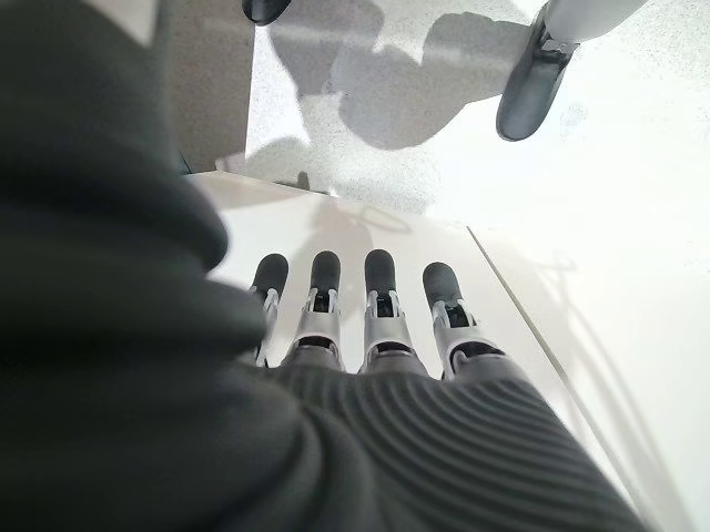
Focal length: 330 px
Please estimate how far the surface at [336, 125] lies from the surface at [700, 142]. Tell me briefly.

About 0.524 m, straight-line.

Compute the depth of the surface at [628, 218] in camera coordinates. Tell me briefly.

The surface at [628, 218] sits about 0.506 m away.

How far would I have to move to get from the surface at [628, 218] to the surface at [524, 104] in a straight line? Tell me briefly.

I'd say 0.248 m.

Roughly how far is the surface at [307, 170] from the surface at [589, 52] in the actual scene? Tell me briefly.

Best guess: 0.434 m.

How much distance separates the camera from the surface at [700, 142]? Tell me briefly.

Roughly 0.454 m.

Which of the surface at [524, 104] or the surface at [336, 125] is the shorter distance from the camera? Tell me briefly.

It looks like the surface at [524, 104] is nearer.

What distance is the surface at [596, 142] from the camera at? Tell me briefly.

That's 0.485 m.

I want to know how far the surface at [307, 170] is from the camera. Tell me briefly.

It's 0.583 m away.

